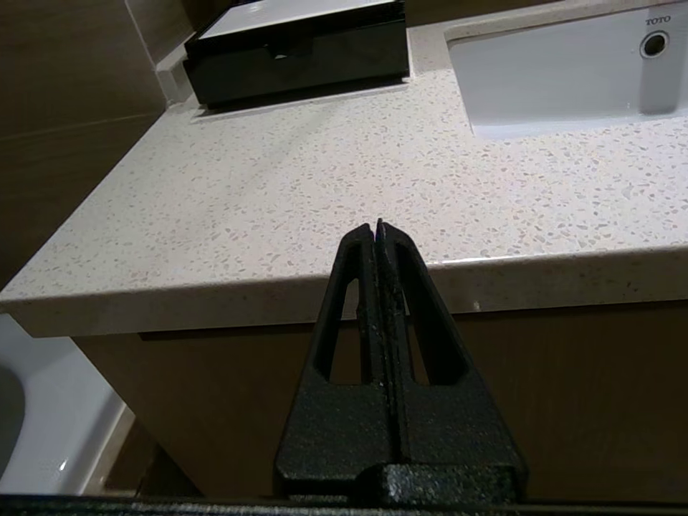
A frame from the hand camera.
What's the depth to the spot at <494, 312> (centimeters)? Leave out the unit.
27.4

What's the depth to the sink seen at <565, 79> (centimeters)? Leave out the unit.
56.4

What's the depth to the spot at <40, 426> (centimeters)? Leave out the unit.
49.6

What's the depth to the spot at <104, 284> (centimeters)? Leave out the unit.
28.9

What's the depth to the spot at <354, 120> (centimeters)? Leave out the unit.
40.2

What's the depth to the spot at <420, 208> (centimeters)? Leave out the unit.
28.7

